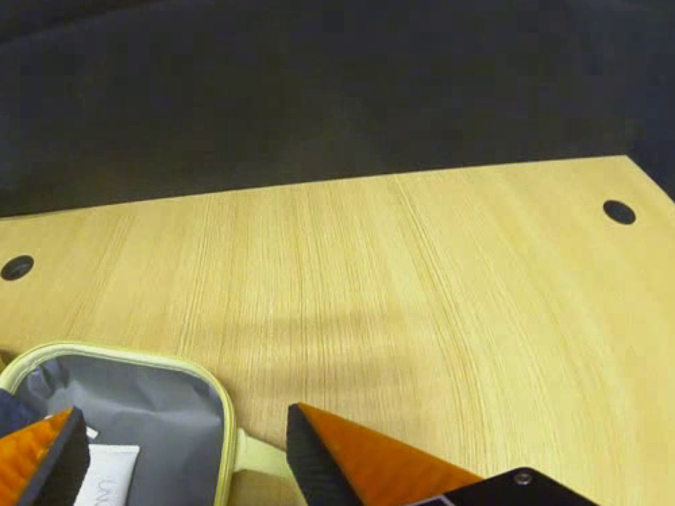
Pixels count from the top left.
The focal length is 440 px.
### Quick one: depth of point (122, 8)?
31.7 cm

### Point (348, 23) and point (150, 134): distance?
27.1 cm

### Is the distance from the camera to point (443, 208) greater than the distance to point (510, 401)?
Yes

### which of point (150, 134) and point (416, 462) does the camera see from farther away
Point (150, 134)

### how far point (443, 208) from point (122, 8)
45.3 cm

### For my depth test, please say which of point (158, 427) and point (348, 23) is the farther object.
Point (348, 23)

